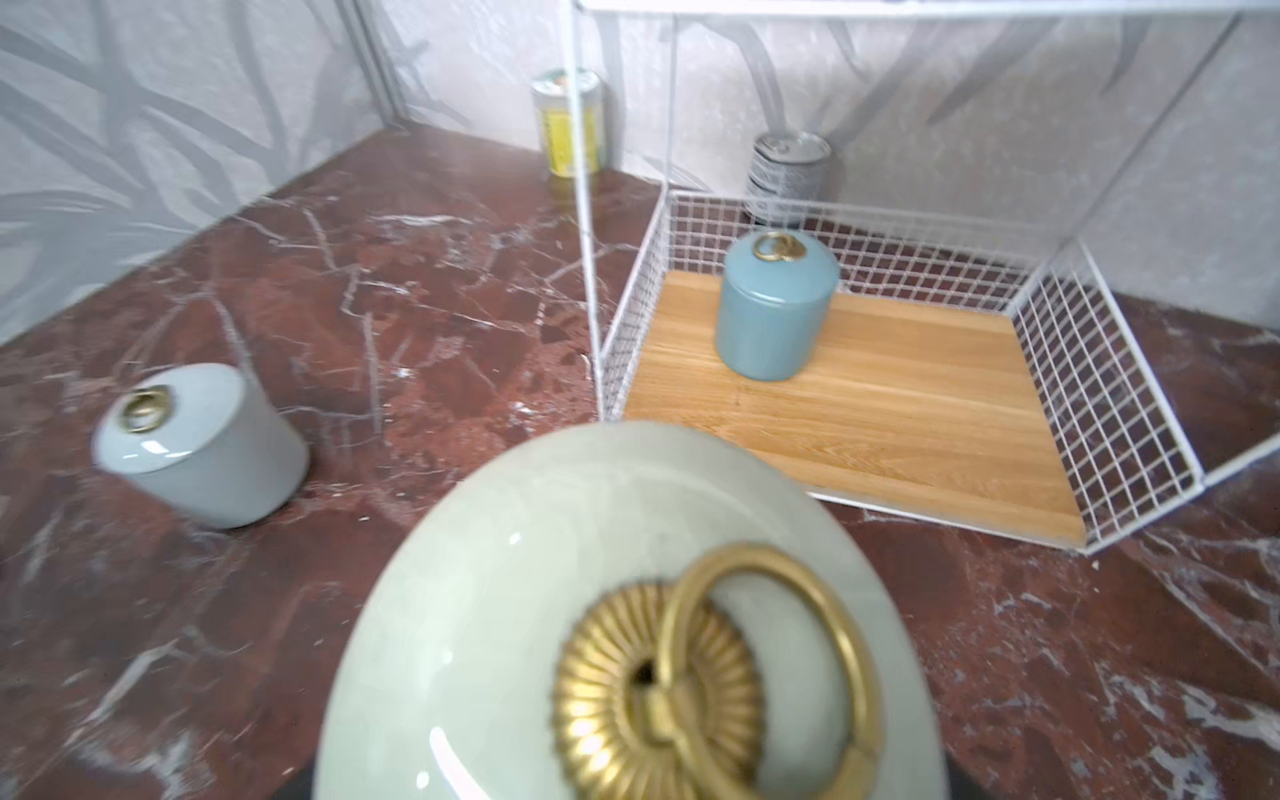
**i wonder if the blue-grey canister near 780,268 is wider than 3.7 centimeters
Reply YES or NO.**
YES

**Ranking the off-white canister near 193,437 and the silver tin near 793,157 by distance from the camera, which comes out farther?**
silver tin

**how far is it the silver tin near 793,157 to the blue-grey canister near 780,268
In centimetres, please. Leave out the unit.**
22.8

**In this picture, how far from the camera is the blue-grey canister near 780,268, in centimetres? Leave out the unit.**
28.3

